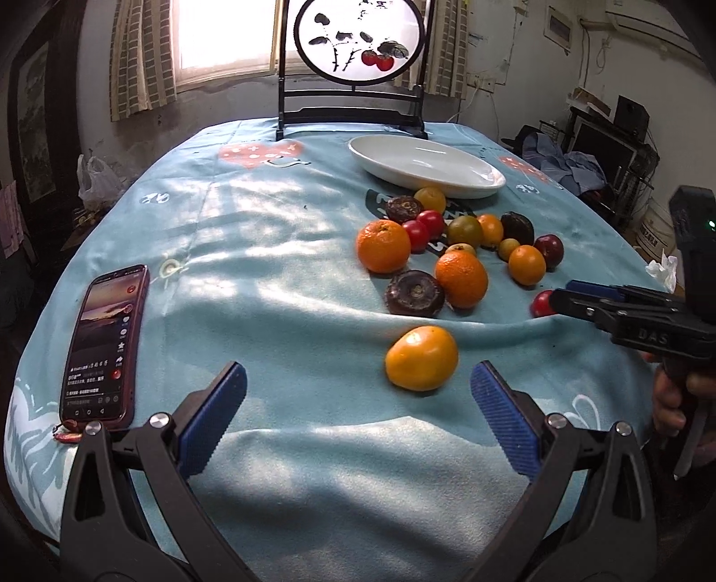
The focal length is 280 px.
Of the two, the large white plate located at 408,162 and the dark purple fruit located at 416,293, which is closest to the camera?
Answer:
the dark purple fruit
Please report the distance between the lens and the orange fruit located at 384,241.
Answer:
approximately 213 mm
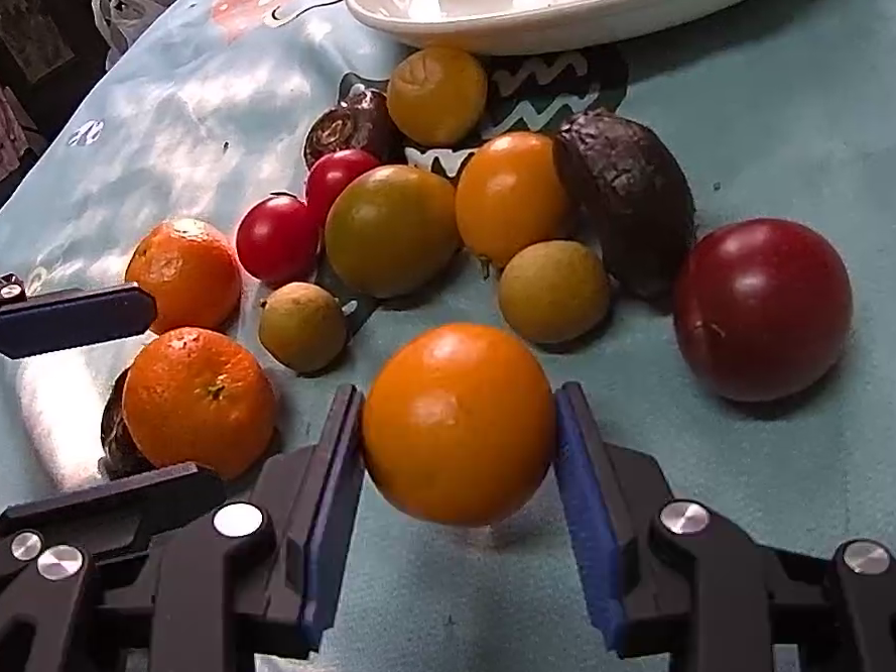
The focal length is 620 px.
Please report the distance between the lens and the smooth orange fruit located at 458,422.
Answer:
approximately 102 mm
